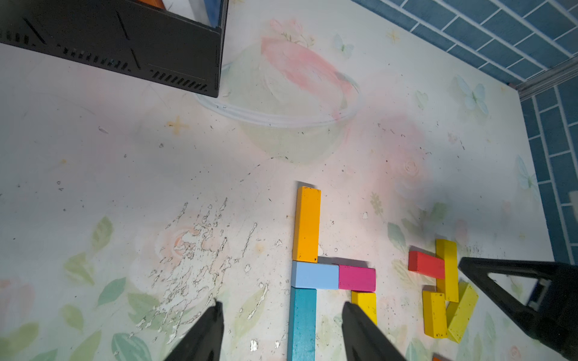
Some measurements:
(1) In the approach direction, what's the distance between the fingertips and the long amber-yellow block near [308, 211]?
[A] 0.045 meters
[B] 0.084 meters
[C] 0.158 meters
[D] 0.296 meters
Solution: C
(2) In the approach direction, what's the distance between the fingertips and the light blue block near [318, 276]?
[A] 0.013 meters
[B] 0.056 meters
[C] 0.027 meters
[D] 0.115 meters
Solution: D
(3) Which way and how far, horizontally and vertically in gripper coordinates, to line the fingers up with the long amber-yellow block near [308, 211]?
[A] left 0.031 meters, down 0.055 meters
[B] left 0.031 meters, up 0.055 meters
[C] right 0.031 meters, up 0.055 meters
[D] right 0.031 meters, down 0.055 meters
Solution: D
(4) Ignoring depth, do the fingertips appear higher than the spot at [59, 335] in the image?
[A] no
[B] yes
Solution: B
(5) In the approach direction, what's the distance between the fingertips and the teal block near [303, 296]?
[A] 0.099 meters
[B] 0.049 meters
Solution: A
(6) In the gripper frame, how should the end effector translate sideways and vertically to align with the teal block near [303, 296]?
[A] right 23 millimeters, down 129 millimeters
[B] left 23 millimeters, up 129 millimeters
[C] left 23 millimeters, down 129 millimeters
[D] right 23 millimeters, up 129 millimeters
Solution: A
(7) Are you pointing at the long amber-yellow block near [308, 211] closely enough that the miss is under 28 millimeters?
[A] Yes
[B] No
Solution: B
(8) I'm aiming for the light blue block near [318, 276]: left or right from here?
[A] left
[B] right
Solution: B
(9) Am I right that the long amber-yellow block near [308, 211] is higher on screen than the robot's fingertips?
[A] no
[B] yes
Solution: B
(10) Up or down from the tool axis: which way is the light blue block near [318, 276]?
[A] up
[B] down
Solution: B
